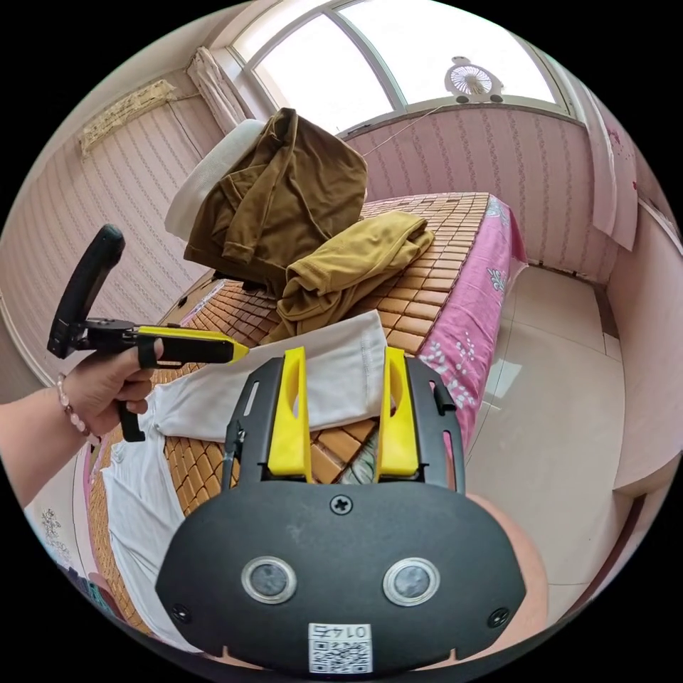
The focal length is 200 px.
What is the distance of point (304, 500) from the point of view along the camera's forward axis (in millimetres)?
44

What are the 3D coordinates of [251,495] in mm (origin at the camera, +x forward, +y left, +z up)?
(44, 26, -41)

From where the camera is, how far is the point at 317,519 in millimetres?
40

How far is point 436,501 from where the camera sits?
42 mm

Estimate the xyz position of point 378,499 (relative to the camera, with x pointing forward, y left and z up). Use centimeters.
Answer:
(4.4, -1.0, -4.1)

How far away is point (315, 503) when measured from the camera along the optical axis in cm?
4.4

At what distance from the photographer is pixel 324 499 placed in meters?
0.04

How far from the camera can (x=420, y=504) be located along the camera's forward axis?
4.2 cm

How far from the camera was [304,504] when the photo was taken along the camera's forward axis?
43 mm

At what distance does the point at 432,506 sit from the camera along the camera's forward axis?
4.1 cm

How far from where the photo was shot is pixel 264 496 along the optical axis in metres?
0.04

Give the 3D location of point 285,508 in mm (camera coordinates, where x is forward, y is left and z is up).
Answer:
(42, 15, -42)
